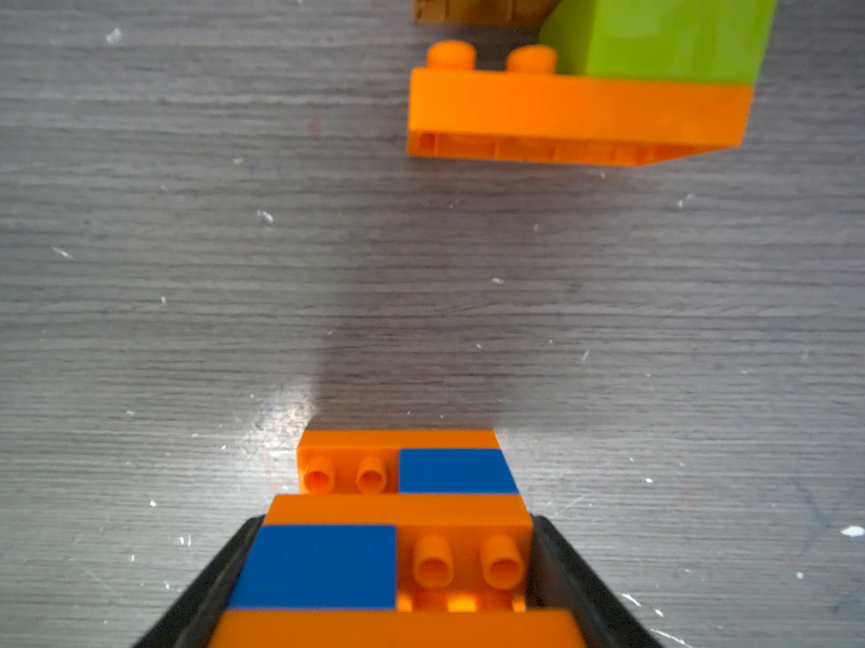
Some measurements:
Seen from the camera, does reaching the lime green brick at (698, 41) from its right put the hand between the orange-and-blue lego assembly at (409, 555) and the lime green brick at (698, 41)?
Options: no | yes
no
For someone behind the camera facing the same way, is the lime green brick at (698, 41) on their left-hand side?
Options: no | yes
no
